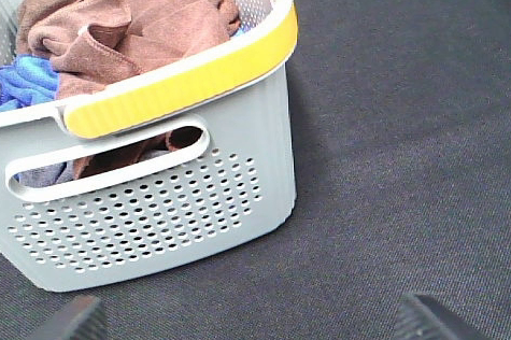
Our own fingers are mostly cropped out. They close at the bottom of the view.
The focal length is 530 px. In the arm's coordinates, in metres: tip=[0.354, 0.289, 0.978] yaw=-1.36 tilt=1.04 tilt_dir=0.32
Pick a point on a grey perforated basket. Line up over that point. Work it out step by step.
Grey perforated basket: pixel (137, 222)
Where the gripper would land: below the picture
Error right in the picture: about -0.106 m
Error up in the picture: about 0.165 m
Picture right, in the arm's axes = (cos(yaw), sin(yaw)) = (cos(-1.36), sin(-1.36)) = (0.209, -0.978)
Picture up, in the arm's axes = (-sin(yaw), cos(yaw)) = (0.978, 0.209)
Move = error right * picture right + error up * picture up = -0.106 * (0.209, -0.978) + 0.165 * (0.978, 0.209) = (0.139, 0.138) m
Goal = tip + move = (0.354, 0.289) + (0.139, 0.138) = (0.493, 0.427) m
Length of the move = sqrt(0.139^2 + 0.138^2) = 0.196 m
Lined up before moving (within 0.02 m)? 0.196 >= 0.02, so no
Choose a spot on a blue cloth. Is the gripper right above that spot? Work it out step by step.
Blue cloth: pixel (27, 82)
Where the gripper would land: below the picture
Error right in the picture: about -0.228 m
Error up in the picture: about 0.326 m
Picture right, in the arm's axes = (cos(yaw), sin(yaw)) = (cos(-1.36), sin(-1.36)) = (0.209, -0.978)
Picture up, in the arm's axes = (-sin(yaw), cos(yaw)) = (0.978, 0.209)
Move = error right * picture right + error up * picture up = -0.228 * (0.209, -0.978) + 0.326 * (0.978, 0.209) = (0.271, 0.291) m
Goal = tip + move = (0.354, 0.289) + (0.271, 0.291) = (0.625, 0.580) m
Length of the move = sqrt(0.271^2 + 0.291^2) = 0.398 m
Lined up (within 0.02 m)? 0.398 >= 0.02, so no
